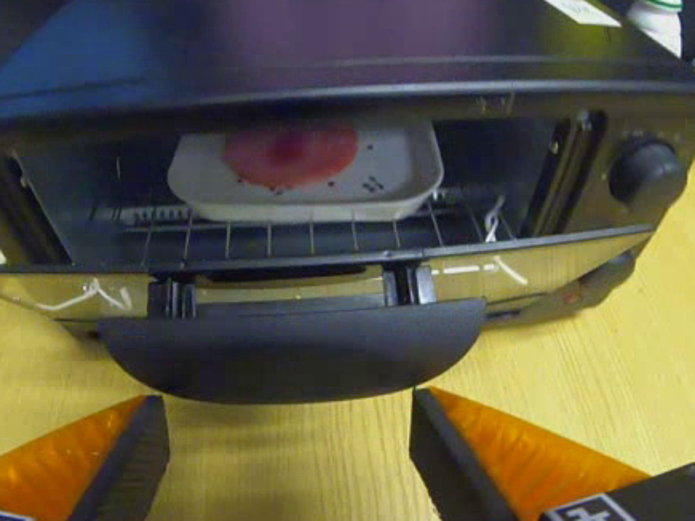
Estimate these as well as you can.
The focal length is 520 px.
**The spot at pixel 428,71 further away than the spot at pixel 337,477? Return a boolean.**
False

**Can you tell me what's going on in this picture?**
A gripper with orange and black fingers is in front of a black toaster oven with its door partly open, showing a dish with something pinkish-red inside.

**Depth to the pale wooden worktop seen at 692,363, please. In centimetres, please. A rough figure will do. Answer in a sentence.**
It's roughly 29 cm from the lens.

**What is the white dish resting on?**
a wire rack

**Depth order question: does the spot at pixel 321,42 come after the bottle seen at 657,15 going away from the camera? Return a boolean.**
False

**Measure the bottle seen at 657,15 to the pale wooden worktop seen at 692,363, straight line. In centimetres, please. A rough figure will do. Tell me briefly.**
Roughly 29 cm.

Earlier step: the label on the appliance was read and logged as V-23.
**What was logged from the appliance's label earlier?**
The label was logged as V-23.

